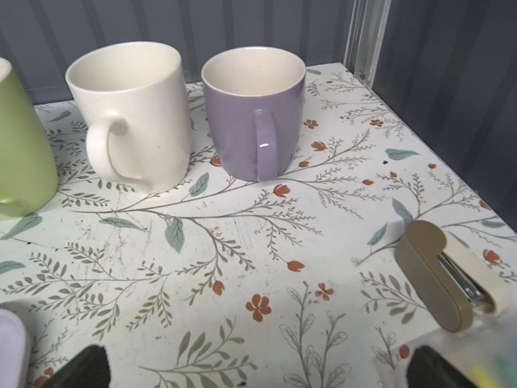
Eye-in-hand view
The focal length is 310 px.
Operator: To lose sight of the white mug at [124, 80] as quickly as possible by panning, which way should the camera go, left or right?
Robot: right
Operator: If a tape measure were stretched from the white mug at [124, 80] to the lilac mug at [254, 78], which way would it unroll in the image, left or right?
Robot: right
